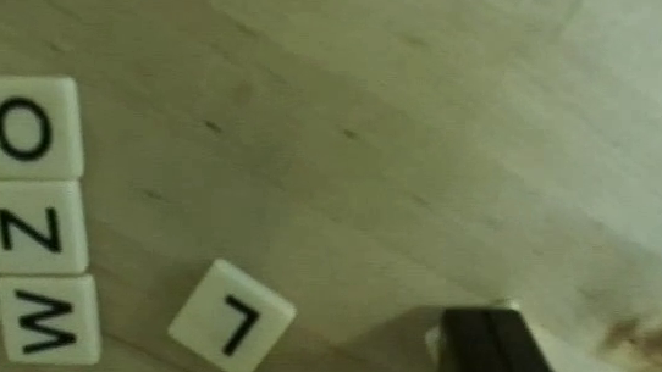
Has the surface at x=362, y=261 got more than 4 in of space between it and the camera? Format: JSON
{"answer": true}

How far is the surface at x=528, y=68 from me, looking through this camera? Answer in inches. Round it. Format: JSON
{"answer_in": 6}

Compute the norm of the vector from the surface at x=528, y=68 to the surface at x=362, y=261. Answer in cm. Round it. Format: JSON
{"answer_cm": 5}

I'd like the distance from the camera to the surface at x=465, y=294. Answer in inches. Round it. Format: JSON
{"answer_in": 7}

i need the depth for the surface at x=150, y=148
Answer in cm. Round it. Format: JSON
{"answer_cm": 17}

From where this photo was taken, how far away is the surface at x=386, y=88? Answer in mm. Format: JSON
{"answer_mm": 161}

